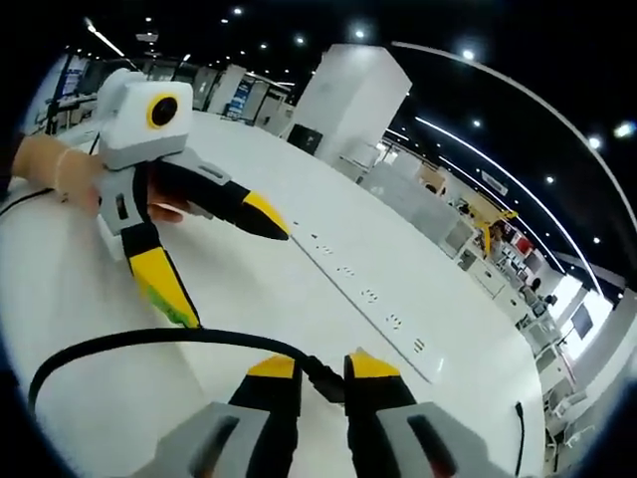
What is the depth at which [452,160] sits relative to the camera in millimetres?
4248

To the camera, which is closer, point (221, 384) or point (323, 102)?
point (221, 384)

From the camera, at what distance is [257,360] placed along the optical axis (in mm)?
119

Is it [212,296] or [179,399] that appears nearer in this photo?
[179,399]

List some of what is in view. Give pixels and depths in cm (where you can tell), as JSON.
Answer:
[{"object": "white power strip", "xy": [370, 296], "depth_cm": 23.2}, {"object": "white desk", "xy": [90, 289]}, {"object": "black data cable", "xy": [149, 338]}]

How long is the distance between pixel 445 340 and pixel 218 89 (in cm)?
893.1

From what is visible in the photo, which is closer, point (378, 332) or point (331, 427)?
point (331, 427)

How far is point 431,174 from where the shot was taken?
237.2cm

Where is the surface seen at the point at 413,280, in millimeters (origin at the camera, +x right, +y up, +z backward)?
(153, -47, -325)

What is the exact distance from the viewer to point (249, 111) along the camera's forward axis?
22.548 feet

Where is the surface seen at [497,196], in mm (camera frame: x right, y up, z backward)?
(4596, 1444, -3944)

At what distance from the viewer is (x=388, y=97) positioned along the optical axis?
2342 millimetres

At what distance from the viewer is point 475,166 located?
388.6 centimetres

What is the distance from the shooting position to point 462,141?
11.299ft

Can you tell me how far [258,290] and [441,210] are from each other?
2.532ft

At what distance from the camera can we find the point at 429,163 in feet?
15.06

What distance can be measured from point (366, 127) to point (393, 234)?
9.039 ft

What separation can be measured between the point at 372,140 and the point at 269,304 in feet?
10.83
